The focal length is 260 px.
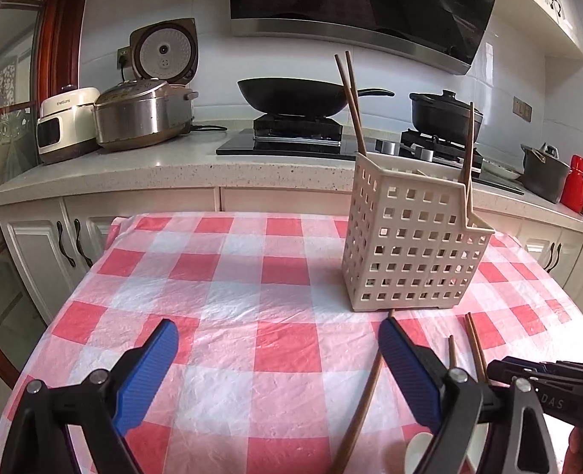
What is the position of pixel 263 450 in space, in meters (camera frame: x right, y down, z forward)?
(-0.017, 0.143, 0.134)

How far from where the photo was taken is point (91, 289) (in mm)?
253

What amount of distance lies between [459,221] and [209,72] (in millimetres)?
970

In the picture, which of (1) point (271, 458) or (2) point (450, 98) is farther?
(2) point (450, 98)

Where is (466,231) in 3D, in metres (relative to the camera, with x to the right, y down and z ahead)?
(0.170, -0.007, 0.215)

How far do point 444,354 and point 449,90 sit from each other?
44.50 inches

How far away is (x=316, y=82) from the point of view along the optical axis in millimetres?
512

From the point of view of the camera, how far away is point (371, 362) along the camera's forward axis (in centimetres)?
20.6

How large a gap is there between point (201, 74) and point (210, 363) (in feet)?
3.241

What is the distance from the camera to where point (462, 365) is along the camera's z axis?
195 mm

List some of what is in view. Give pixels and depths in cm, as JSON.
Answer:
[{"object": "black pot", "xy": [446, 113], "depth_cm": 57.6}, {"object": "rice cooker", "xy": [139, 111], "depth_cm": 53.1}, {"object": "checked tablecloth", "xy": [237, 294], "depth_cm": 27.7}, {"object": "wok", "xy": [297, 96], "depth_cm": 54.8}, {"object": "cream perforated utensil basket", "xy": [412, 247], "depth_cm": 22.6}, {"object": "counter", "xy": [178, 162], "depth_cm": 41.9}]

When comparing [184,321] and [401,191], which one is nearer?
[401,191]

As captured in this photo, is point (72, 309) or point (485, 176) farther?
point (485, 176)

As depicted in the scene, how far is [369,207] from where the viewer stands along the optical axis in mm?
220

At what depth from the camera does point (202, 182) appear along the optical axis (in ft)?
1.357

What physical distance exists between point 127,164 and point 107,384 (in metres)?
0.493

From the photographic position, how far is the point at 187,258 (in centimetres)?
32.9

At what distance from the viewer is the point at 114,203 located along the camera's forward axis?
1.427 ft
